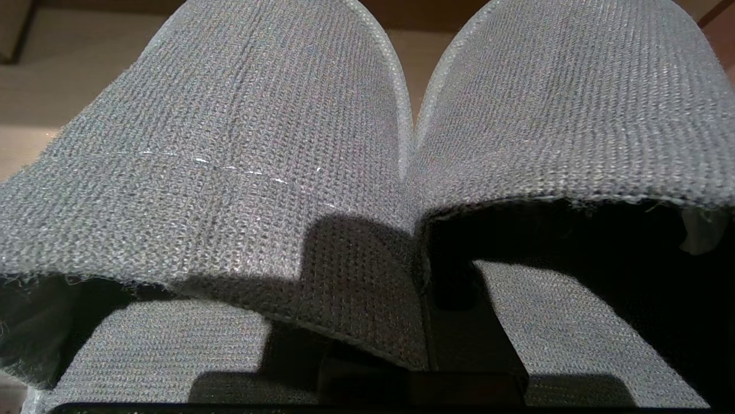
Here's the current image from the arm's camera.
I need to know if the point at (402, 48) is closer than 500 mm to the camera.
Nope
